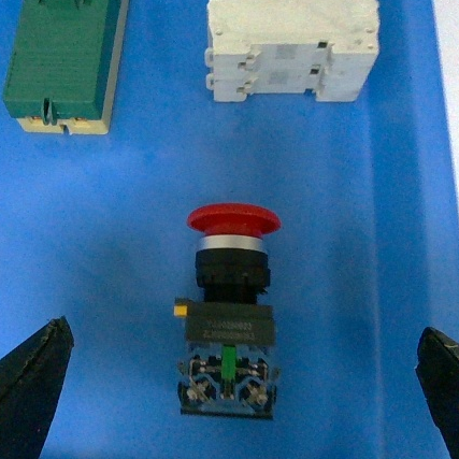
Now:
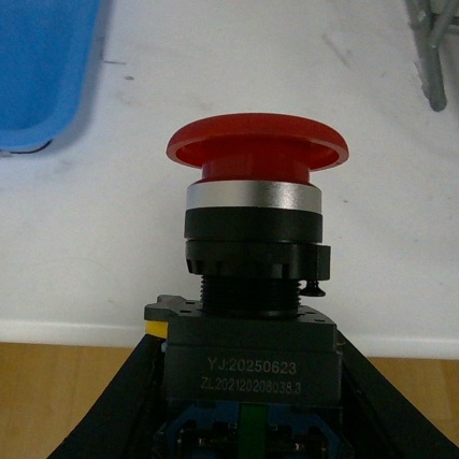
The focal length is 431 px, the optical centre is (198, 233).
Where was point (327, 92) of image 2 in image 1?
out of view
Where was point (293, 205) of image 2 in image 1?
moved
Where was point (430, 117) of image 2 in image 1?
out of view
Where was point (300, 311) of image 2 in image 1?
on the gripper
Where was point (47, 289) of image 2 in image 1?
out of view
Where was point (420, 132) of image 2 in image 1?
out of view
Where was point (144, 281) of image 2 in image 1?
out of view
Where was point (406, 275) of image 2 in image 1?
out of view
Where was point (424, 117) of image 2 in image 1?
out of view
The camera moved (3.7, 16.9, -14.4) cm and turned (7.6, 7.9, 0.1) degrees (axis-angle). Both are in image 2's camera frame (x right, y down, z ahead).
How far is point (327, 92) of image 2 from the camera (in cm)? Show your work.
In image 1: out of view, so can't triangulate
Estimated depth ~ 34.3 cm
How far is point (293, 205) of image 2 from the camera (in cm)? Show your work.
In image 1: it moved, so can't triangulate
Estimated depth ~ 7.9 cm
